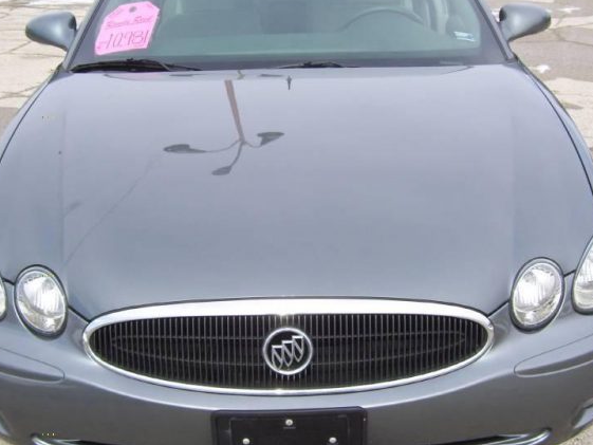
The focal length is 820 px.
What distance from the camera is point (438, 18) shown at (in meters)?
3.30

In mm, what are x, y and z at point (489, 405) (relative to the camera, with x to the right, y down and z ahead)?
(441, 418, 1910)

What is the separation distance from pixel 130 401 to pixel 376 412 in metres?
0.56

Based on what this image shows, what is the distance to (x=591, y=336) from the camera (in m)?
2.01

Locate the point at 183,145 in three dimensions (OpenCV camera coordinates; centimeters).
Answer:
(-33, -23, 240)

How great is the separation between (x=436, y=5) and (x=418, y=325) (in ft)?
6.13

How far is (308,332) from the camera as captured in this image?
187 centimetres

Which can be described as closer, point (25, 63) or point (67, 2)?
point (25, 63)

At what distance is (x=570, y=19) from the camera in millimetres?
9843

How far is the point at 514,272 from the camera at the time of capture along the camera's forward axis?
1.97 m

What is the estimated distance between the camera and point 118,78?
290cm

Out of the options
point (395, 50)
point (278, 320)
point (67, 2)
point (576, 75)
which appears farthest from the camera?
point (67, 2)

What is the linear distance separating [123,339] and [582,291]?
111 centimetres

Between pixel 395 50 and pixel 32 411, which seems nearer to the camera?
pixel 32 411

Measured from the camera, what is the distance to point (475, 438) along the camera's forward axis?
1957mm

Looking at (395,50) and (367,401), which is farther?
(395,50)

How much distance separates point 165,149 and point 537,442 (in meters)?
1.27

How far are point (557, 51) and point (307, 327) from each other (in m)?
6.90

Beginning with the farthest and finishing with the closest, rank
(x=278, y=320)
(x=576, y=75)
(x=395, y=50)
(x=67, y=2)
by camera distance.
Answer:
(x=67, y=2) > (x=576, y=75) > (x=395, y=50) > (x=278, y=320)

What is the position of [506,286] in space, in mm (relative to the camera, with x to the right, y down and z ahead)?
(489, 150, 1949)

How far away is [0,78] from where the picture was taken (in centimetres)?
694

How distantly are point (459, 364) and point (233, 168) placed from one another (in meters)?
0.80

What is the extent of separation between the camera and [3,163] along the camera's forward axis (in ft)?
7.77
